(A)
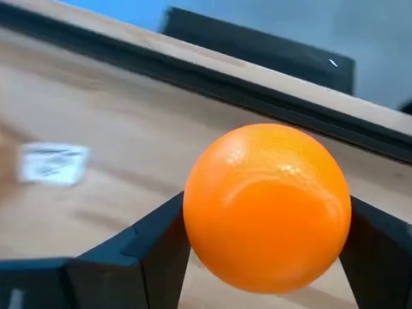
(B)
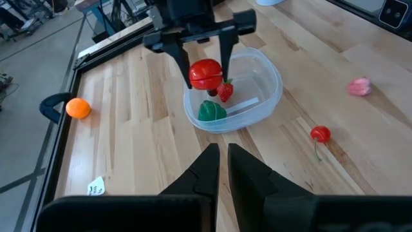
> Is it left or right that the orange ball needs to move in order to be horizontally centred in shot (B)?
right
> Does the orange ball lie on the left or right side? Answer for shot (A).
right
